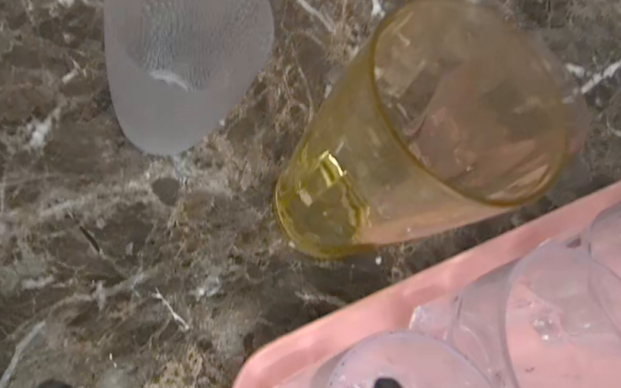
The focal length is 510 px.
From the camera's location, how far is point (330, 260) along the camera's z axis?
0.32 m

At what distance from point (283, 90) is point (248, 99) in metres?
0.03

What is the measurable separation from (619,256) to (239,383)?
0.20 meters

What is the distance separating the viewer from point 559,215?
1.275 ft

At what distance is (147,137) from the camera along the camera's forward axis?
10.52 inches

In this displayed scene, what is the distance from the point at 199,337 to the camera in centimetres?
27.2

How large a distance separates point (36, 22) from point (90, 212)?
0.12 metres

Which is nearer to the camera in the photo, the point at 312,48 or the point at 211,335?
the point at 211,335

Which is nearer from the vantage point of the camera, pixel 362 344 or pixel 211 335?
pixel 362 344

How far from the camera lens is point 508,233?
0.36 metres

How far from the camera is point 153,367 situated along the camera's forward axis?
258 millimetres

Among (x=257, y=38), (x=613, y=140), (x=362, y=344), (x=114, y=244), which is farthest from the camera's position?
(x=613, y=140)

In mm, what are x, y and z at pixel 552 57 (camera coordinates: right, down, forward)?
(192, -107, 449)

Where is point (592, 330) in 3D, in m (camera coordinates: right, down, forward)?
(0.131, 0.058, 0.286)

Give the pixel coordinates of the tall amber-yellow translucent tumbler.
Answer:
(426,132)

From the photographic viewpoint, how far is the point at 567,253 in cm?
26.1

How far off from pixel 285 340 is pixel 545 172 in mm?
144

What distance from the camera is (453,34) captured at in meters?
0.22
